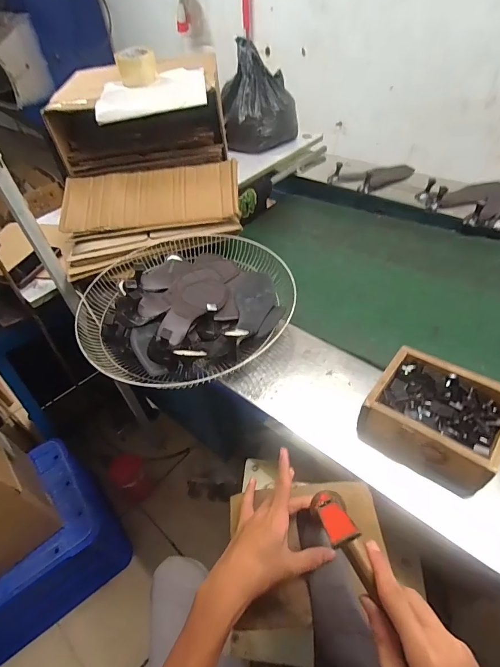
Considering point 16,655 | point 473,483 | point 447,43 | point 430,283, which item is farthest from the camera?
point 447,43

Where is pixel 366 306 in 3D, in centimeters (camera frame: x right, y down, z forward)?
(25.2, -5.5, 78.6)

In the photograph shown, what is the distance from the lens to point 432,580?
1.022m

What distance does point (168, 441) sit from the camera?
1.448 metres

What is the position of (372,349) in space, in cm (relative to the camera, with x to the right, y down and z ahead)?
(24.9, 3.5, 73.3)

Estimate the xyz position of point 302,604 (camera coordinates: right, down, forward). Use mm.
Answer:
(59, 305, 378)

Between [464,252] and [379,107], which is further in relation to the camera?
[379,107]

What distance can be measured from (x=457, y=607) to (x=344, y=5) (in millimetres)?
2311

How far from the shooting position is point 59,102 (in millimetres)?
955

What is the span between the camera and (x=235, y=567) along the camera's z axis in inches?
14.10

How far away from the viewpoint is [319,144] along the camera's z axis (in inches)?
53.59

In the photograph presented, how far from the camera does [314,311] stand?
0.784 metres

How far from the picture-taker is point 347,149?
2.016 metres

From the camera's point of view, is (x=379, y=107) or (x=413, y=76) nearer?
(x=413, y=76)

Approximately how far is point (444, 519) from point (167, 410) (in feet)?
3.718

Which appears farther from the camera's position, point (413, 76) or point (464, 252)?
point (413, 76)

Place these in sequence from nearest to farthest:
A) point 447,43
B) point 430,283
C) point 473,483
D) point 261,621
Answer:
point 261,621
point 473,483
point 430,283
point 447,43

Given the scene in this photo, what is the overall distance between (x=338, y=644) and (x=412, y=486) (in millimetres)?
248

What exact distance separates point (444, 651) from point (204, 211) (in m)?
0.887

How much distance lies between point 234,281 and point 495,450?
55.0 centimetres

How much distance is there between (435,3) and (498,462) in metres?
1.769

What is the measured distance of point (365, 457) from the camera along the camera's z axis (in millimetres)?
556

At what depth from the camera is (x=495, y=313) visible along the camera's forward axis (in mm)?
716
